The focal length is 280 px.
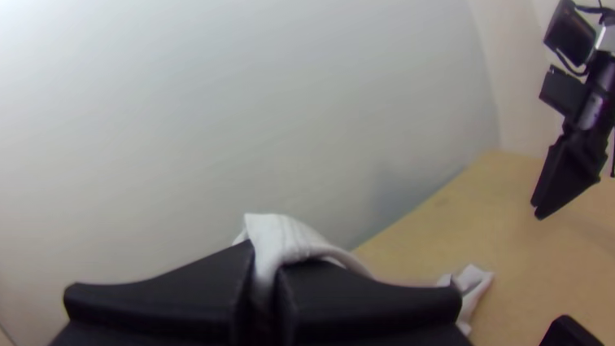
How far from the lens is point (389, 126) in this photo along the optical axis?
690 millimetres

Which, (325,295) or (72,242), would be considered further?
(72,242)

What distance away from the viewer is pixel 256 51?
0.522m

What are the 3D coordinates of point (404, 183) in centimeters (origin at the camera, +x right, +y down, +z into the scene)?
(27.0, 2.9, 74.4)

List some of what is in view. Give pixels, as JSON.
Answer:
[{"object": "shirt", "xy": [285, 237]}]

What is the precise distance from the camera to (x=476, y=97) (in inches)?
33.14

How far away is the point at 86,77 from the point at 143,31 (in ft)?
0.477

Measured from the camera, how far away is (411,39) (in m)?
0.678

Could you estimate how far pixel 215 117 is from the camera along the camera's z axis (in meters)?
0.515

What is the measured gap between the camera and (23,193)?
1.188ft

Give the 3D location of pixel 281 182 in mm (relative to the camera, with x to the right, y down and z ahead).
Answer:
(-55, 21, 599)

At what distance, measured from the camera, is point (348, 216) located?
68.5 cm

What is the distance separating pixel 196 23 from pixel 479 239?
2.212 feet

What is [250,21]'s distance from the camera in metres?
0.504

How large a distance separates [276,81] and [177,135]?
0.745 ft

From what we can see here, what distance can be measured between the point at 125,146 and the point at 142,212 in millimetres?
136

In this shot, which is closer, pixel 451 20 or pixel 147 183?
pixel 147 183
